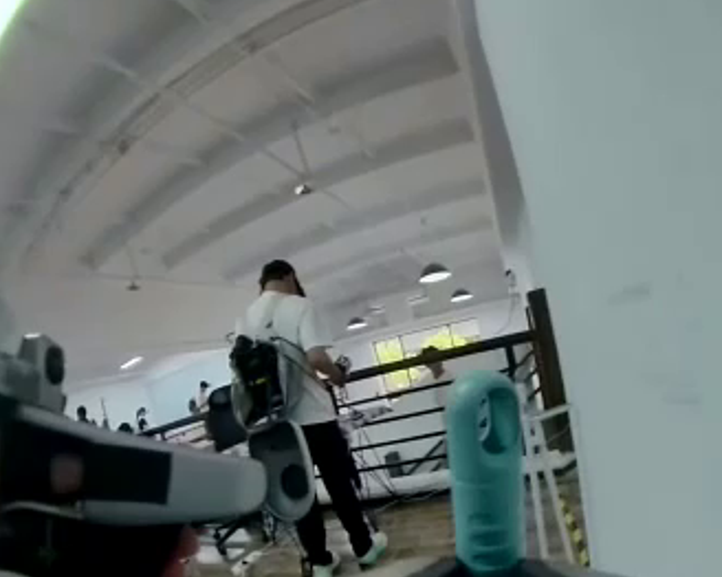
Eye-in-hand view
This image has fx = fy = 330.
<question>When you look at this picture and think about how far things are from the camera, which would you say is nearer, the teal grip at (487,465) or the spot at (591,166)?</question>
<answer>the teal grip at (487,465)</answer>
<question>Which one is more in the foreground, the spot at (654,415) or the spot at (346,117)?</question>
<answer>the spot at (654,415)</answer>
<question>Is the camera closer to the spot at (657,294) than to the spot at (216,439)? (yes/no)</question>
<answer>yes</answer>
